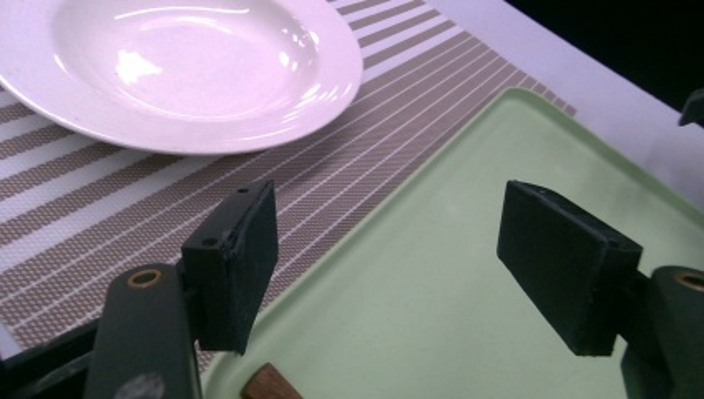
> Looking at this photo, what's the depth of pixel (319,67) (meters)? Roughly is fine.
0.25
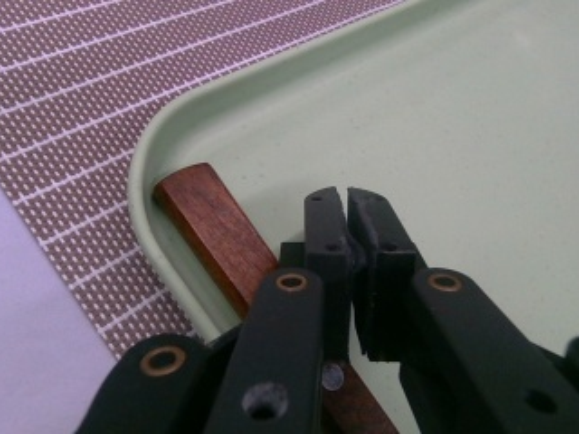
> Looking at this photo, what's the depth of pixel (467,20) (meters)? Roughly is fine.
0.17
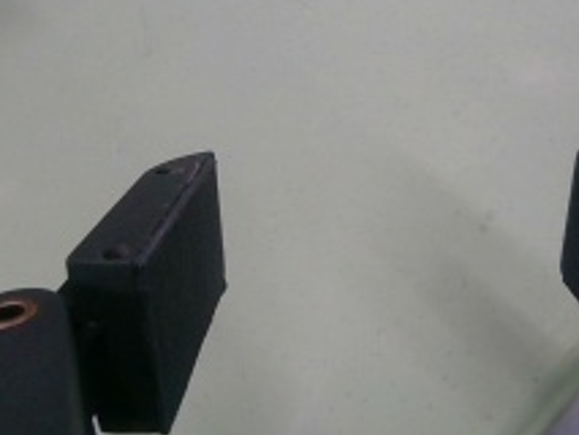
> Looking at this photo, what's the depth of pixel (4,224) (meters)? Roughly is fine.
0.23
